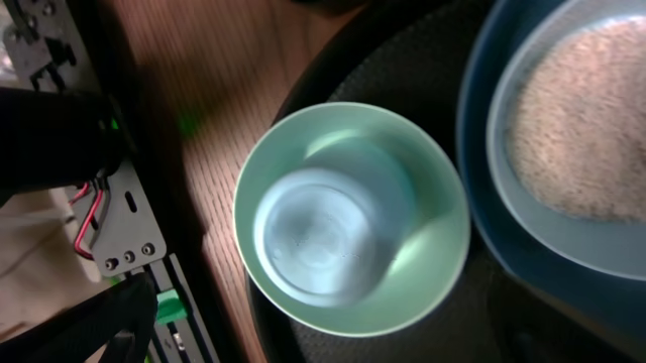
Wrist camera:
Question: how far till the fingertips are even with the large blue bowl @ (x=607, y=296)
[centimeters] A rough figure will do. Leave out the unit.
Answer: 5

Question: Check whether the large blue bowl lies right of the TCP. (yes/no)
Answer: Yes.

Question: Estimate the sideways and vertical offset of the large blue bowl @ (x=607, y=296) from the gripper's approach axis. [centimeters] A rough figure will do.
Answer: 14 right, then 5 down

